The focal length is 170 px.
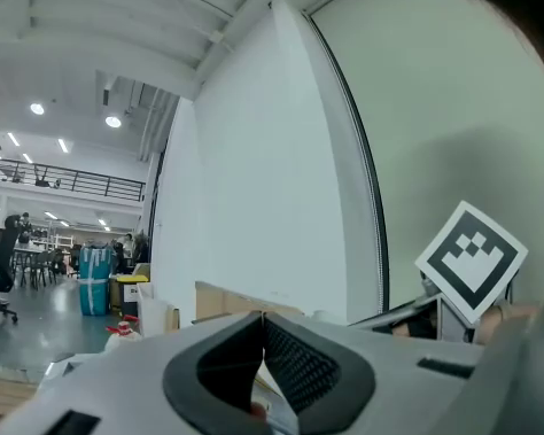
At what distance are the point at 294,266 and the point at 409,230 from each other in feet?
1.071

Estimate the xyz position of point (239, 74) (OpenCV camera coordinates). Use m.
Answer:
(-0.175, -0.823, 0.826)

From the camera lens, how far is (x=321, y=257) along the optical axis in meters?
0.311

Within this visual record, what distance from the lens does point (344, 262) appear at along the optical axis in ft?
0.909

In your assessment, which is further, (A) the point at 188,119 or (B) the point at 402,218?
(A) the point at 188,119

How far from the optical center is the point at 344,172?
35.2 cm

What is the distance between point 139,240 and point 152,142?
11.583 ft

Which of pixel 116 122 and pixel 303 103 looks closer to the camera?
pixel 303 103

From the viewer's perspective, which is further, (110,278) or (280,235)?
(110,278)

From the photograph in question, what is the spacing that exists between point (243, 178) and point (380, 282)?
1.719 ft

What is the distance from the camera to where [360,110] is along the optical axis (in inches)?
20.86

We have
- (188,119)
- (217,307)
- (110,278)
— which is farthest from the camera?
(110,278)

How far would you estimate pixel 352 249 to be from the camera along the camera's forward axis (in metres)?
0.310

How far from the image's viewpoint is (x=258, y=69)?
667 millimetres

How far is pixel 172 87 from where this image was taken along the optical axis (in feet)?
4.451

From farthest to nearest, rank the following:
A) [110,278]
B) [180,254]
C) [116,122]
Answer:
[116,122], [110,278], [180,254]

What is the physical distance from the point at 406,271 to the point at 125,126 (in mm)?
7410

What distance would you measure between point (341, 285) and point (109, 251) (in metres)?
2.791

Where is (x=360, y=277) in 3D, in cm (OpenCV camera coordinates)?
(18.6, 12.2, 32.7)

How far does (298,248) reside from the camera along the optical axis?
0.358 m

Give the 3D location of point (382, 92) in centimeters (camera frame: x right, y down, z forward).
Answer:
(38.7, -43.9, 47.9)

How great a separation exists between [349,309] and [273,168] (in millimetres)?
378

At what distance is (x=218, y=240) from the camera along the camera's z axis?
0.645 m
